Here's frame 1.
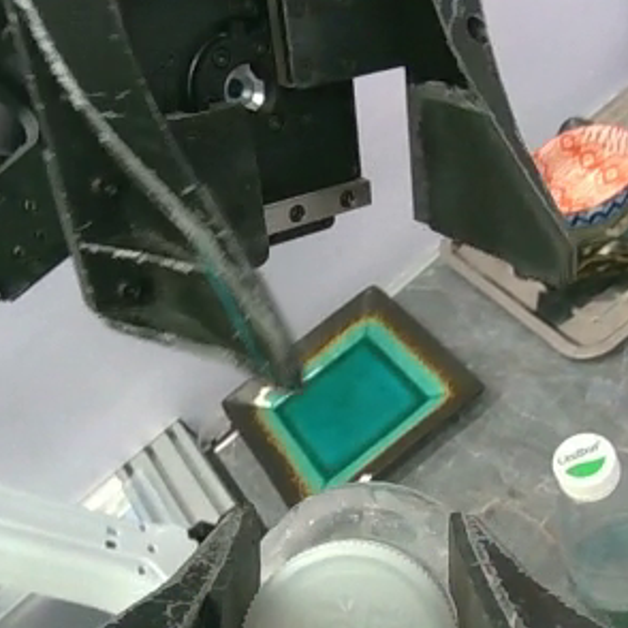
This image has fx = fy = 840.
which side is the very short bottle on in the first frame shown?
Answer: Right.
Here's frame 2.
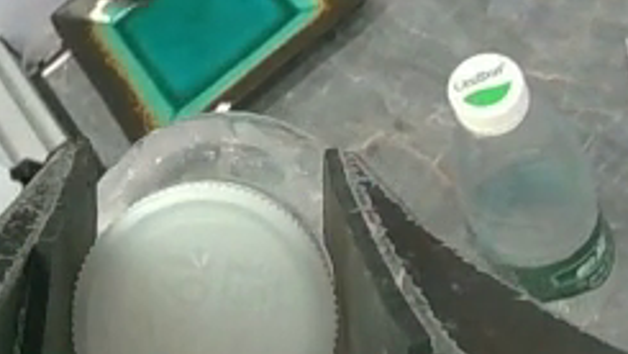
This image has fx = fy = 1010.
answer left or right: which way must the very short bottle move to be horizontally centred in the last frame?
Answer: Left.
